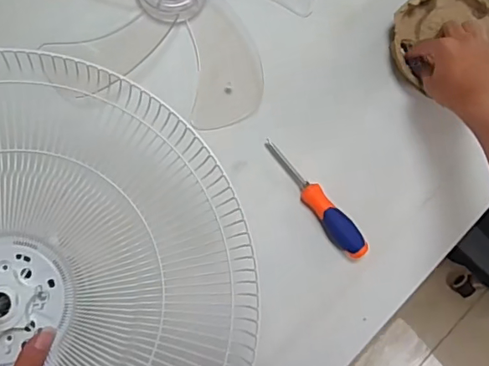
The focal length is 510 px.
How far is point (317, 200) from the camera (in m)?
0.64
